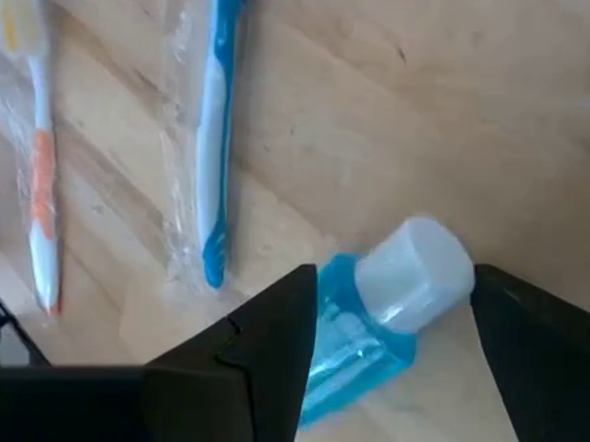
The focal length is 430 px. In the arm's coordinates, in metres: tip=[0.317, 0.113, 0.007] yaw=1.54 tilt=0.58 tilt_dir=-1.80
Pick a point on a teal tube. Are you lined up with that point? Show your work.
Teal tube: at (383, 303)
Spot straight below the gripper: (395, 279)
Gap right in the image: about 0.000 m
Gap up in the image: about -0.004 m
Image right, in the arm's axes = (cos(yaw), sin(yaw)) = (cos(1.54), sin(1.54)) = (0.031, 1.000)
Image up, in the arm's axes = (-sin(yaw), cos(yaw)) = (-1.000, 0.031)
Move = gap right * image right + gap up * image up = 0.000 * (0.031, 1.000) + (-0.004) * (-1.000, 0.031) = (0.004, 0.000) m
Target = tip + move = (0.317, 0.113) + (0.004, 0.000) = (0.321, 0.113) m
Length of the move = sqrt(0.004^2 + 0.000^2) = 0.004 m
Lined up (within 0.02 m)? 0.004 < 0.02, so yes
